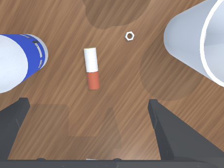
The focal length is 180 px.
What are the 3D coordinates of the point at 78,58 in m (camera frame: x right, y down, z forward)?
(-0.041, -0.032, 0.219)

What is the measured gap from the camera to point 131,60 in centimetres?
22.7

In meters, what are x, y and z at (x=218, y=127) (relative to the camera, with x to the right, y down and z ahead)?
(0.161, 0.066, 0.271)

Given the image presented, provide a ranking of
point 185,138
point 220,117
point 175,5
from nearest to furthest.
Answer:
point 185,138, point 175,5, point 220,117

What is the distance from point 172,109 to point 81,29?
164 millimetres

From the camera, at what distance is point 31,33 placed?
8.07 inches

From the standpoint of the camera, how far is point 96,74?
215 millimetres

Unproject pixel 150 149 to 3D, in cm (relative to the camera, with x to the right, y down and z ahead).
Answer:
(5.8, 9.9, 26.8)

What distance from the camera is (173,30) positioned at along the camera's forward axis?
187mm

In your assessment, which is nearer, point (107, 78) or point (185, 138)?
point (185, 138)

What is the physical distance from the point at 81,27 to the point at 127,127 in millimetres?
149

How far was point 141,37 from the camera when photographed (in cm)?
22.1

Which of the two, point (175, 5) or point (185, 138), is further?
point (175, 5)

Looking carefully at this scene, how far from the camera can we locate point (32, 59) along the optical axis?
155 millimetres

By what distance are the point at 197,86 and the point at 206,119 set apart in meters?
0.056

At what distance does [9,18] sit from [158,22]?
0.570 feet

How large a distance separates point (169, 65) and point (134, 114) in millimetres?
82

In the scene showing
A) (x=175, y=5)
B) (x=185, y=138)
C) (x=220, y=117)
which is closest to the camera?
(x=185, y=138)

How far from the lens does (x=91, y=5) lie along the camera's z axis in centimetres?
20.5

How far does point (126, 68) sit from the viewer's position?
0.230 meters

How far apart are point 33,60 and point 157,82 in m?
0.155

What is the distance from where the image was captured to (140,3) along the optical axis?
21.0cm
